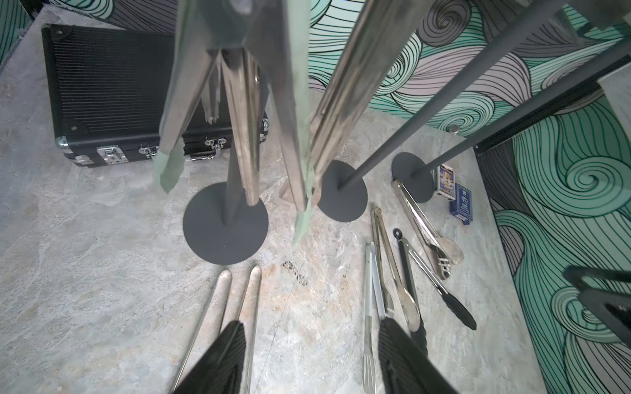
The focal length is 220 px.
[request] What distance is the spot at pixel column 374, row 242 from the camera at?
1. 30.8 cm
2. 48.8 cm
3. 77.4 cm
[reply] 2.
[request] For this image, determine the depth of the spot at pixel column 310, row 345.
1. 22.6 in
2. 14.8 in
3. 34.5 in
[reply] 2.
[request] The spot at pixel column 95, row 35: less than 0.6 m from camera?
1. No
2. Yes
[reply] 2.
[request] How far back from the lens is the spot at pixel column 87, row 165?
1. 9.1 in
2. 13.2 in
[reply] 2.
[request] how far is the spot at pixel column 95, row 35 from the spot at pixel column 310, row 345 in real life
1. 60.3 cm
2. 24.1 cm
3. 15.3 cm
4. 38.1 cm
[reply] 1.
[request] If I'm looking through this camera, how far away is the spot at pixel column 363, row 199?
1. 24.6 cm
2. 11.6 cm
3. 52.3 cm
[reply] 3.
